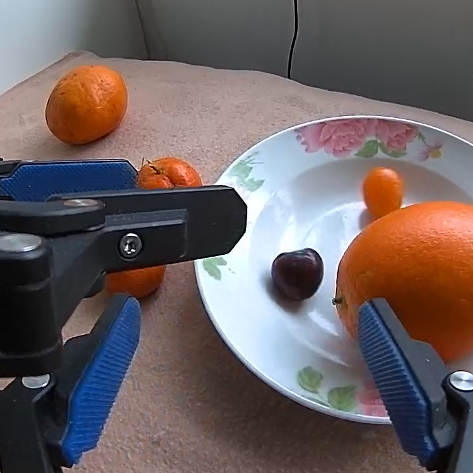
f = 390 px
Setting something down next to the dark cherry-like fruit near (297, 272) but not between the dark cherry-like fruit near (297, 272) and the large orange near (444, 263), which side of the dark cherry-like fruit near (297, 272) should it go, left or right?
left

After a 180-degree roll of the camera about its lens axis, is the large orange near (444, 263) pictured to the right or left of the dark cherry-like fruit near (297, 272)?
left

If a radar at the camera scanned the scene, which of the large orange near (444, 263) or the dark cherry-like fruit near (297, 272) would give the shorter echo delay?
the large orange

